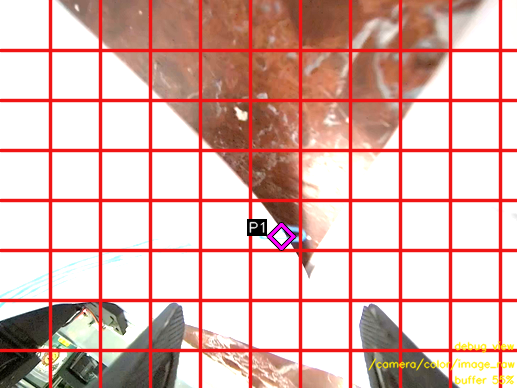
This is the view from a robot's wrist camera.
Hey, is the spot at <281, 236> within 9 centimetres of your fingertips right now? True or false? true
